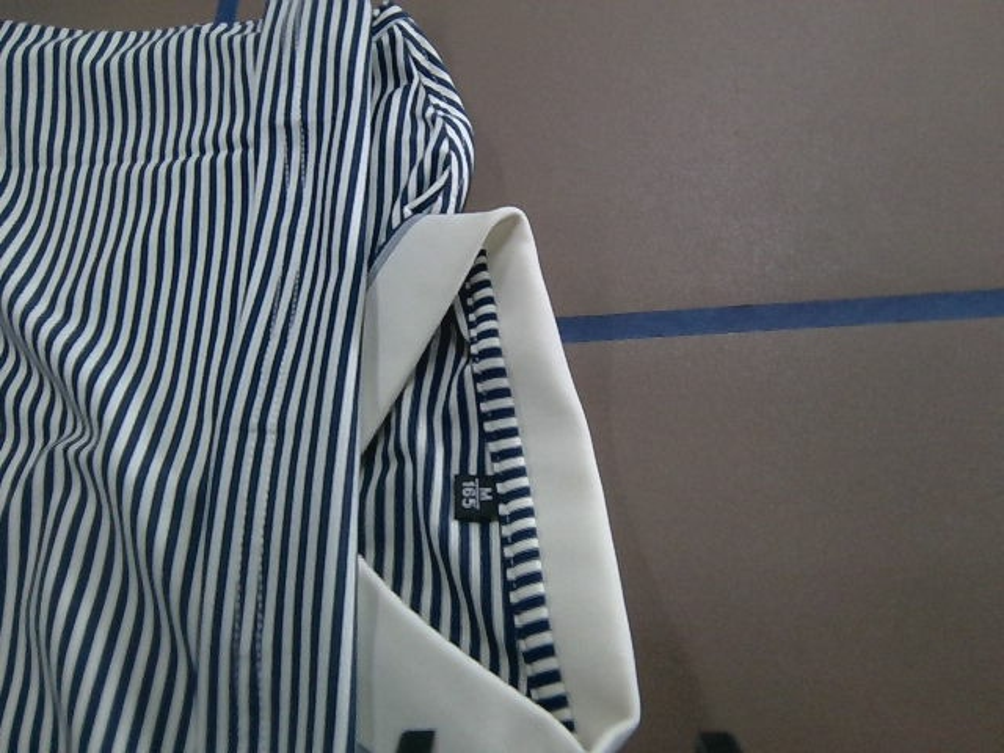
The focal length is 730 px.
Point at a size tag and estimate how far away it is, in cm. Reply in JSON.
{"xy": [476, 505], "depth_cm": 22.1}
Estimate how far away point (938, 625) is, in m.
0.20
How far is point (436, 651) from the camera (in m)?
0.20
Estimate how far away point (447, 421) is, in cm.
23.3
